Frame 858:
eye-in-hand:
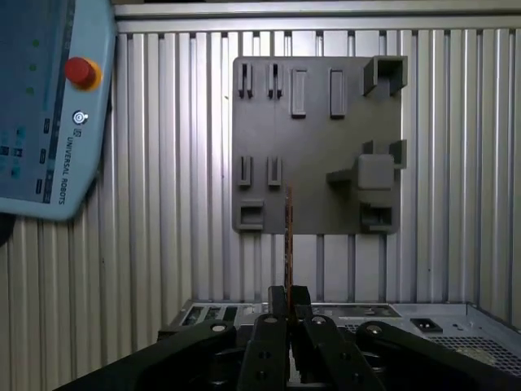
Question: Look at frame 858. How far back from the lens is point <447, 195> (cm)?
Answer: 39.8

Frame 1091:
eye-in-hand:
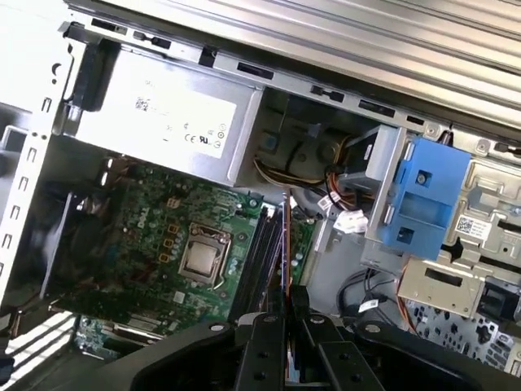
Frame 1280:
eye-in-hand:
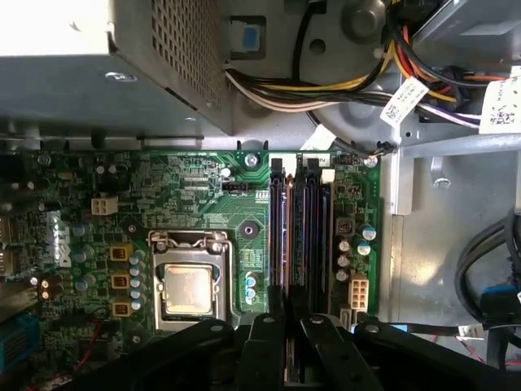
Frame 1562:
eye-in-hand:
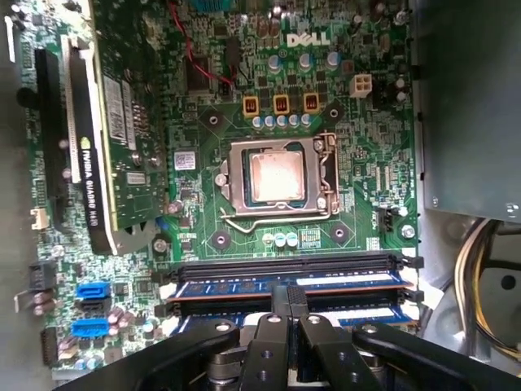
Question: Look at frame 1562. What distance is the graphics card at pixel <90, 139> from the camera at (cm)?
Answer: 13.2

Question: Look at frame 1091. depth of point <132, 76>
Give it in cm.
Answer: 24.4

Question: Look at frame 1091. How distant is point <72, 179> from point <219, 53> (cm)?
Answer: 17.0

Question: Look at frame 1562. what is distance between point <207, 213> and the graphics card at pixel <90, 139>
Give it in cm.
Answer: 8.7

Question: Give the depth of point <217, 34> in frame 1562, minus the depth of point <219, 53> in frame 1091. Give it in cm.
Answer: -3.4

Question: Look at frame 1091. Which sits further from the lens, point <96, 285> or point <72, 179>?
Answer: point <96, 285>

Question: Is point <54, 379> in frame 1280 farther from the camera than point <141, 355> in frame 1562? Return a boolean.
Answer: true

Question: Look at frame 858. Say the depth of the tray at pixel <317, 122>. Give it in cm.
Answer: 39.1

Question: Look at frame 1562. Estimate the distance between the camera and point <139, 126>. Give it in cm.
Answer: 16.1

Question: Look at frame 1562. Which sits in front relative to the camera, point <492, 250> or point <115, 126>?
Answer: point <115, 126>

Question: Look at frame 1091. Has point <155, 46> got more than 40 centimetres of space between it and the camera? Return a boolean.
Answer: false

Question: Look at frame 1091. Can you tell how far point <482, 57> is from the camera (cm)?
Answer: 36.5

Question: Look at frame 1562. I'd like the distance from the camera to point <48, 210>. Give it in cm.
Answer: 20.4

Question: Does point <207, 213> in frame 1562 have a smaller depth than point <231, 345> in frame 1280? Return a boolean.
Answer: false

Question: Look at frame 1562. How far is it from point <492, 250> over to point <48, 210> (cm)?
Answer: 29.2

